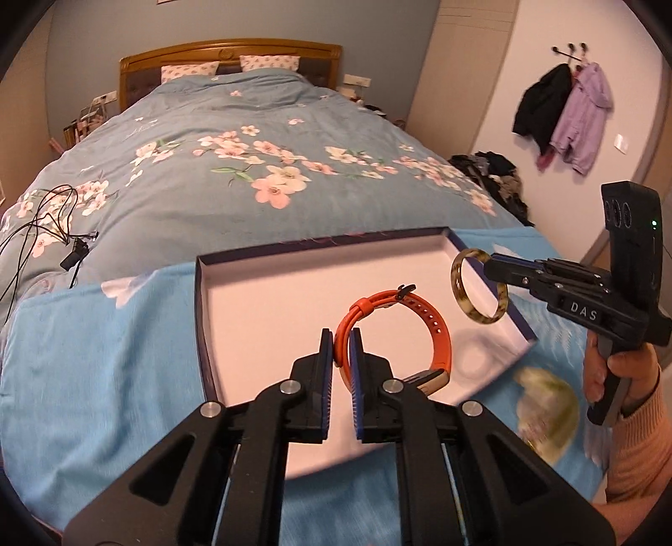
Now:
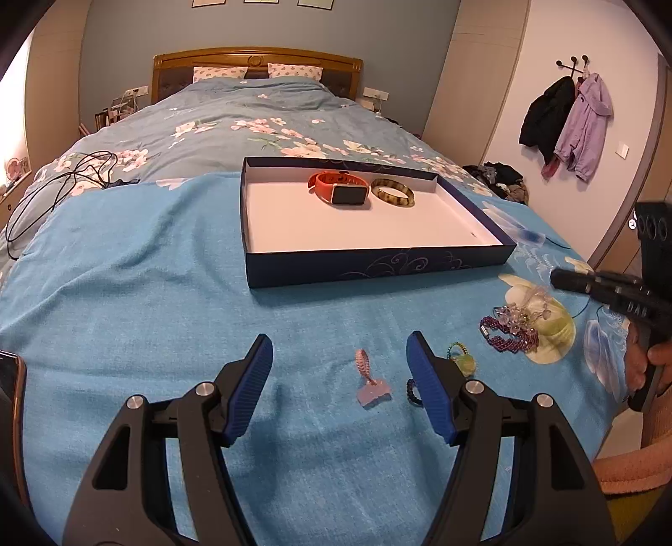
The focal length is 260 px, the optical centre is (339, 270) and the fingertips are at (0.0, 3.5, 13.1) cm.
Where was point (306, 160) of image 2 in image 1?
[276, 245]
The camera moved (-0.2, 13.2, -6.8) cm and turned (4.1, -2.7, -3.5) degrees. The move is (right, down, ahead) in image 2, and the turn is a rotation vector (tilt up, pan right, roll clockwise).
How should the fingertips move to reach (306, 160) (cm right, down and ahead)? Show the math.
Match in image 1: (276, 245)
Lens distortion: too large to triangulate
Depth by eye: about 30.9 cm
Right of the camera: about -4.2 cm
Down from the camera: about -14.1 cm
From the fingertips = (right, down, depth) - fingertips = (-4.2, -14.1, 30.9) - (0.0, 3.5, 13.1) = (-4.2, -17.6, 17.8) cm
Is that point where the fingertips would close? no
